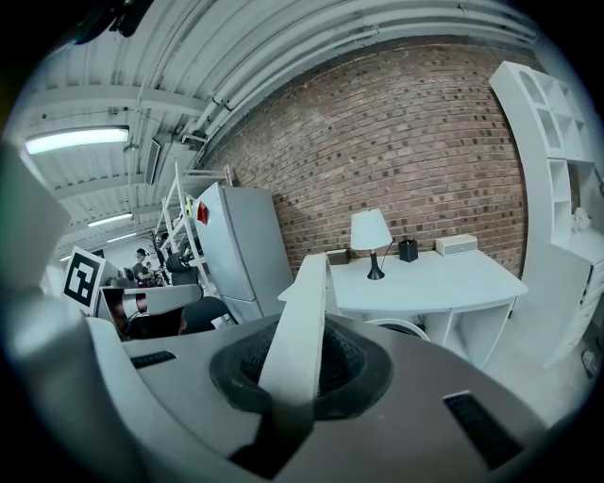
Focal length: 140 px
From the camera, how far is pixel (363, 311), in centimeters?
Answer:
54 cm
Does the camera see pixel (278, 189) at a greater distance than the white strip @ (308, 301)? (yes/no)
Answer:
yes
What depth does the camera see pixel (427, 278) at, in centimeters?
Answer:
55 cm
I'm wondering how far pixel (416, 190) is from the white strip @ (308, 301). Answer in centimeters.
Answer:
110 cm
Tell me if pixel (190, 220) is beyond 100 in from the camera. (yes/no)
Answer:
no
